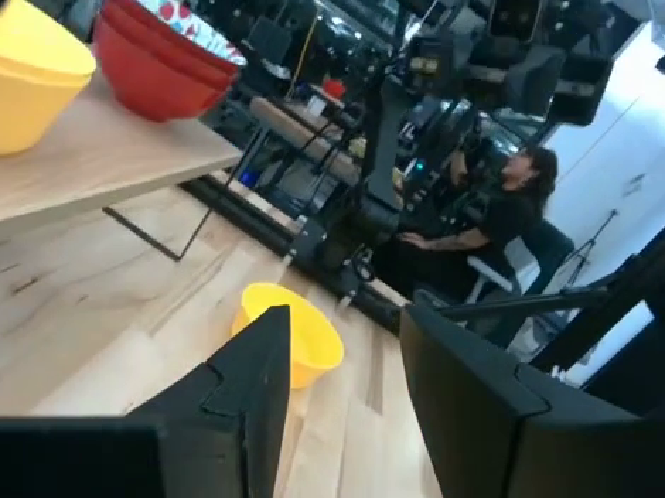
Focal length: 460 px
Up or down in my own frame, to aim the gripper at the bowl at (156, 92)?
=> The gripper should go up.
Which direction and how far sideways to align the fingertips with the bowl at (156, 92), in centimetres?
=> Approximately 12.5 cm to the left.
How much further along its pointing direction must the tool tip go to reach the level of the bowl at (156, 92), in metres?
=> About 0.263 m.
